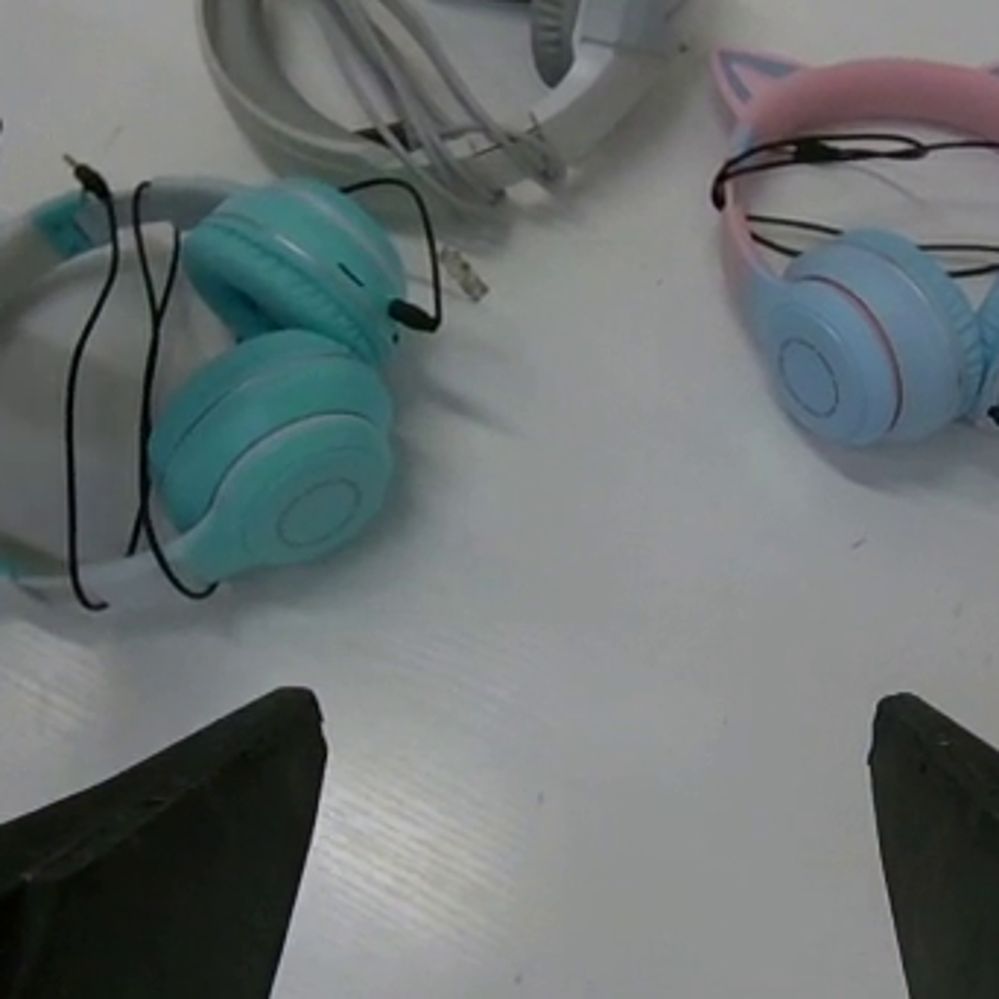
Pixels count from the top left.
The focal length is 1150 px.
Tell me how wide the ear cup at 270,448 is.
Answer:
8.4 centimeters
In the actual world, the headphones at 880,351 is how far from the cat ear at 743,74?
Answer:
18.2 centimeters
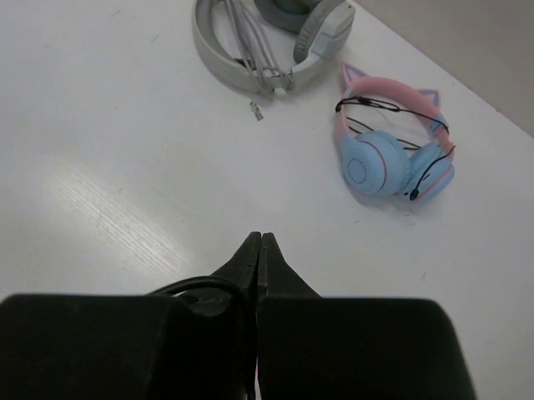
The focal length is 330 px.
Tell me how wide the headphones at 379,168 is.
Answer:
17.5 centimeters
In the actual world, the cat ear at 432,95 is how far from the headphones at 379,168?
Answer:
21.9 centimeters
